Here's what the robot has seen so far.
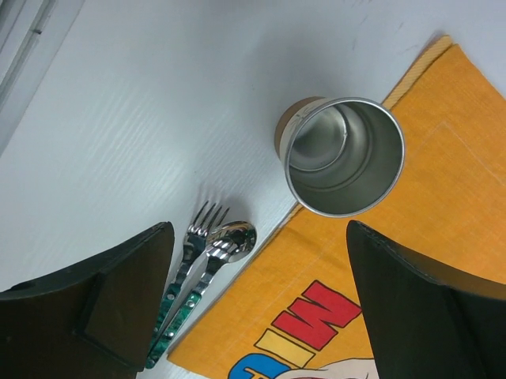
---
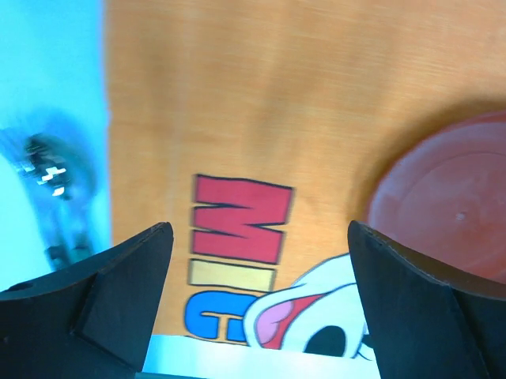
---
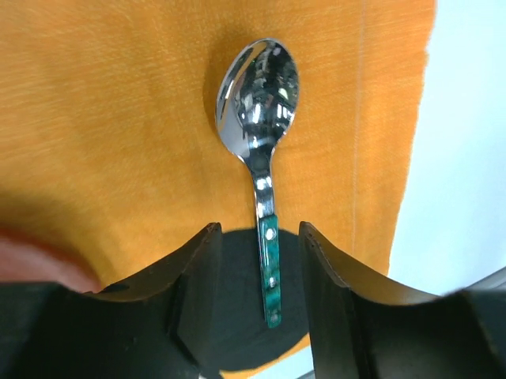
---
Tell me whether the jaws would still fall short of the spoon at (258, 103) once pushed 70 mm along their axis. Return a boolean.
False
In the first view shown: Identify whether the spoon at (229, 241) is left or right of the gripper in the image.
left
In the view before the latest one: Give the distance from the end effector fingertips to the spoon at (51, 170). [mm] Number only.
152
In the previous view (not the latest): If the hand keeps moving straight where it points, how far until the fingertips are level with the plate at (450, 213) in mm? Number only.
60
